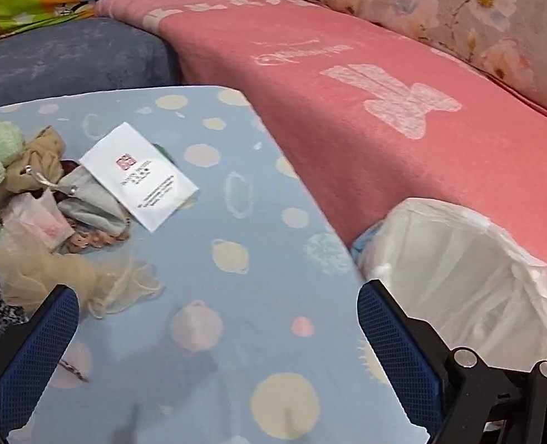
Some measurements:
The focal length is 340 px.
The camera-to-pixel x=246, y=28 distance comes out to 27.3 inches.
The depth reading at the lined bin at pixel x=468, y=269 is 16.3 inches.
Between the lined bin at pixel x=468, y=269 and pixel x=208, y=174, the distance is 14.3 inches.
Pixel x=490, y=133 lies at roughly 21.5 inches from the camera.
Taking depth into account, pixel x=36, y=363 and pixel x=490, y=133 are 27.6 inches apart.
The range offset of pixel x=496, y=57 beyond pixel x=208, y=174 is 15.1 inches.
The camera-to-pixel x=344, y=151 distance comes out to 19.7 inches.
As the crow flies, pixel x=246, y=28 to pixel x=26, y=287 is 28.0 inches.
